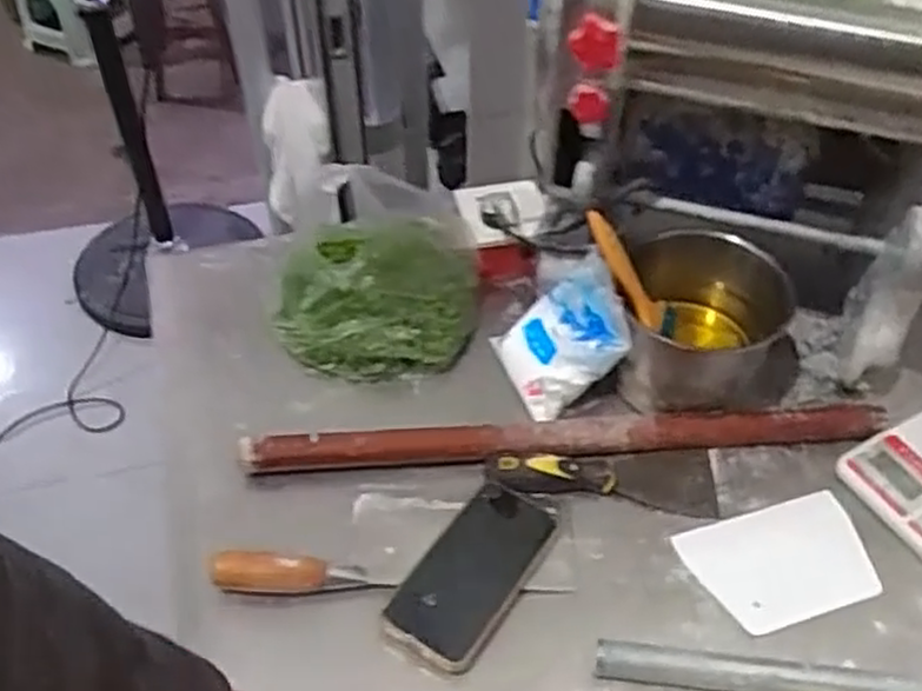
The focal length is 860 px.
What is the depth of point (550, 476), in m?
0.729
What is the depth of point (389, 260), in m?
0.728
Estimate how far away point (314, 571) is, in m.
0.660
